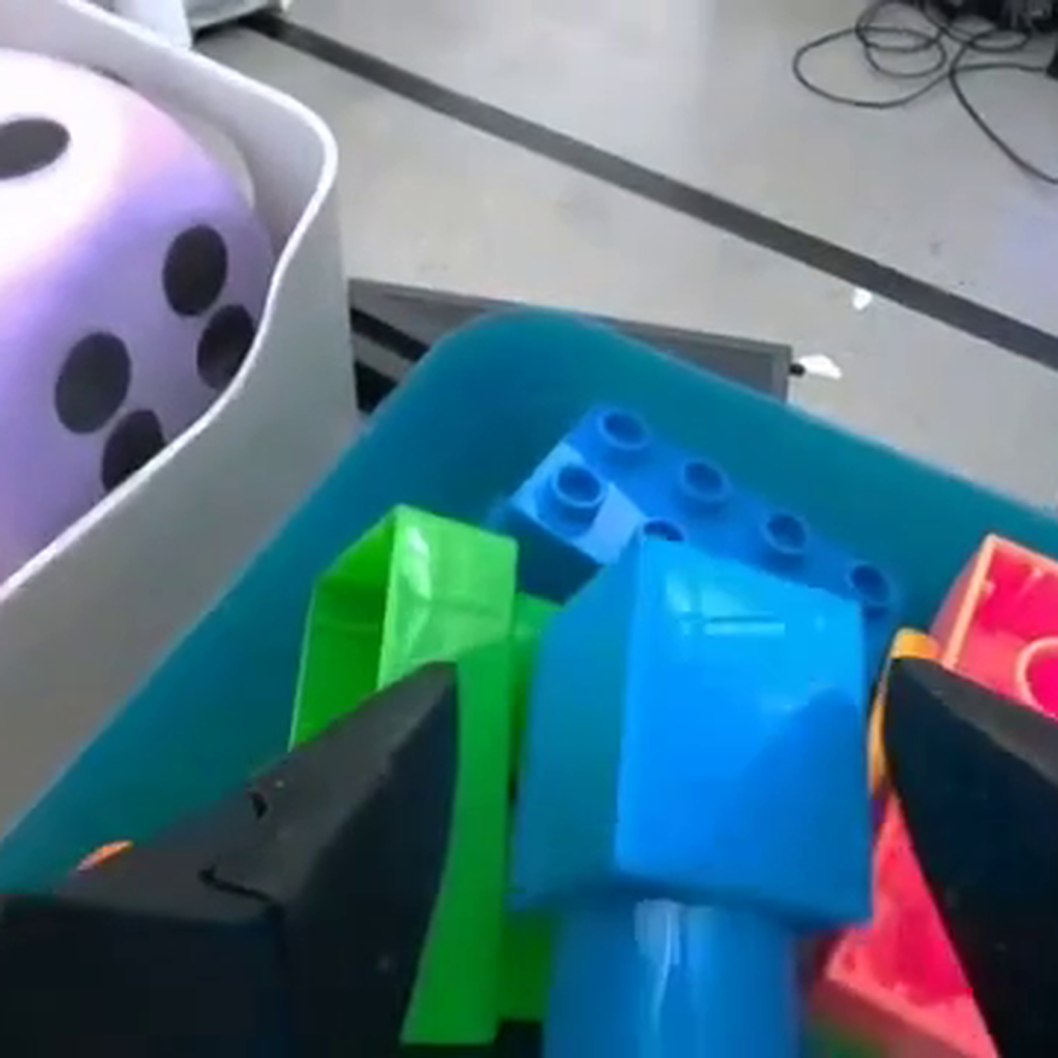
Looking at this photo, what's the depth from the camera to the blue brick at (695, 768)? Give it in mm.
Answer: Close to 88 mm.
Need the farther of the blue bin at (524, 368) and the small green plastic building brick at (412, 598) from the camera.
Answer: The blue bin, it's more distant.
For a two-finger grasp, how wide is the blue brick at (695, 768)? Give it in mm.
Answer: Around 34 mm across.
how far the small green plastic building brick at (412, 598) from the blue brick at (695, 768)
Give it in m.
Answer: roughly 0.039 m
